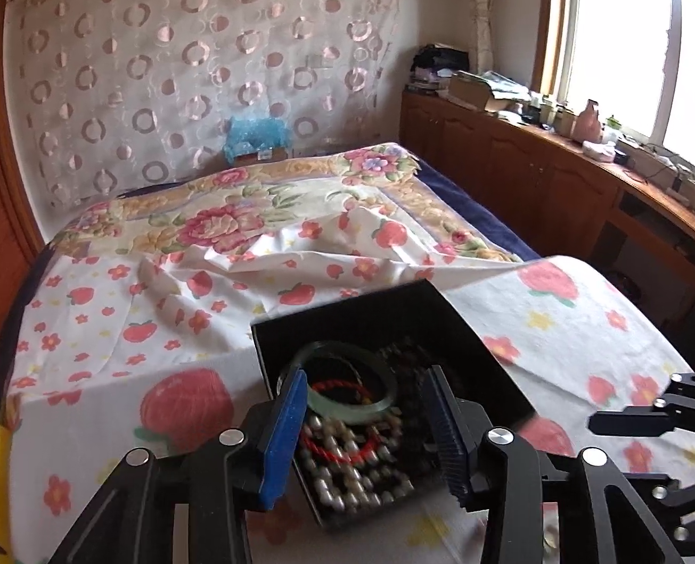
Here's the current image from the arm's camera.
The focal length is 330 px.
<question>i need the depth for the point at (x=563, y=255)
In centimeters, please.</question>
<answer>121.3 cm</answer>
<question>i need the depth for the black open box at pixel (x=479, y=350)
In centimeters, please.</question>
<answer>18.6 cm</answer>
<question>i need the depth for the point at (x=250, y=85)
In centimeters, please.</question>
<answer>156.5 cm</answer>
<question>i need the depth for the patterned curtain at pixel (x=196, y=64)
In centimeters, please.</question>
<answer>133.6 cm</answer>
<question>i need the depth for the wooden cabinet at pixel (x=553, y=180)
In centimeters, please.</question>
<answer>115.7 cm</answer>
